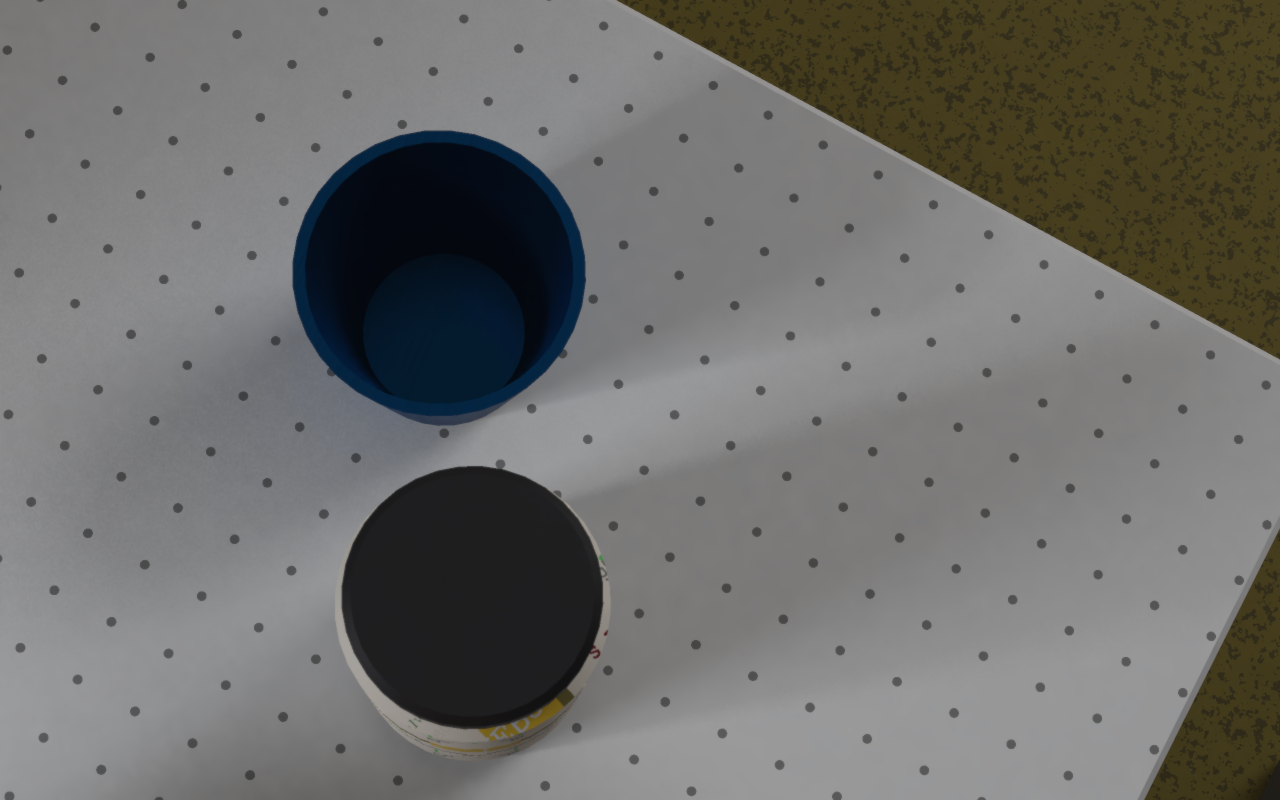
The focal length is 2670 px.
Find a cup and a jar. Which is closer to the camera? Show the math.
Cup: pixel (439, 275), depth ≈ 71.1 cm
Jar: pixel (472, 611), depth ≈ 56.2 cm
Compare the depths: 56.2 < 71.1
Answer: jar
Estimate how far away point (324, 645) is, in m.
0.70
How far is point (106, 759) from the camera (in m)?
0.69
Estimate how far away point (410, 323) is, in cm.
70.8
